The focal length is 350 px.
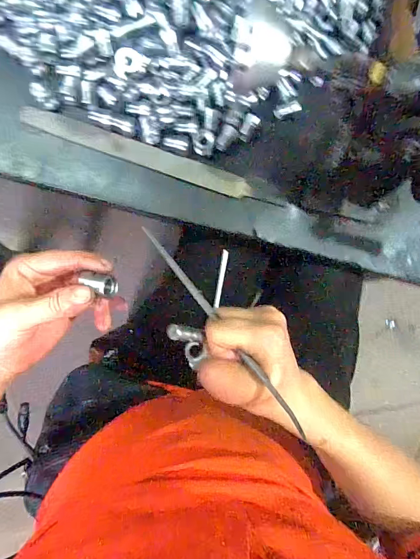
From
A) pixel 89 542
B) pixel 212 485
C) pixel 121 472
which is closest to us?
pixel 89 542

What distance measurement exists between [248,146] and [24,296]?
26.9cm

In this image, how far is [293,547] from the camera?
229mm

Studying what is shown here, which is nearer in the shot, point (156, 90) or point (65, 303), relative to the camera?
point (65, 303)

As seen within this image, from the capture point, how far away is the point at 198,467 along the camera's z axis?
1.013ft

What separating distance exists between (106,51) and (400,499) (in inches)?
20.24

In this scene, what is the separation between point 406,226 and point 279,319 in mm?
225

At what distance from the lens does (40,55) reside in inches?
14.40

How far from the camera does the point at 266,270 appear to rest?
42.4 centimetres

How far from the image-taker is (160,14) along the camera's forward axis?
1.168 ft

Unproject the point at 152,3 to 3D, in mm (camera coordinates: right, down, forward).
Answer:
(-58, -275, 347)

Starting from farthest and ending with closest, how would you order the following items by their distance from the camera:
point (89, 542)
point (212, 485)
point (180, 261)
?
point (180, 261)
point (212, 485)
point (89, 542)

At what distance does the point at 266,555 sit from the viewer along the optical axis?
21.8 centimetres

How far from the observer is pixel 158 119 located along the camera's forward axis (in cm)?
36.4

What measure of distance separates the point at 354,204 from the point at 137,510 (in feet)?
1.19

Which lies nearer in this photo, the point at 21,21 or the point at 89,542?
the point at 89,542

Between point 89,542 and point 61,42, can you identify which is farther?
point 61,42

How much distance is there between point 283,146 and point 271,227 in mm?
90

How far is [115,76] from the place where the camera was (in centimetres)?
36.9

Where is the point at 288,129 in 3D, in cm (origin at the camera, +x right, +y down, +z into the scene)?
(8.7, -16.6, 38.5)

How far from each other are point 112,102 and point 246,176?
0.536ft

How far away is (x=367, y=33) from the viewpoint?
399 millimetres

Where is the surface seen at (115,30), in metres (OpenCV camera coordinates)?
(-0.096, -0.253, 0.354)
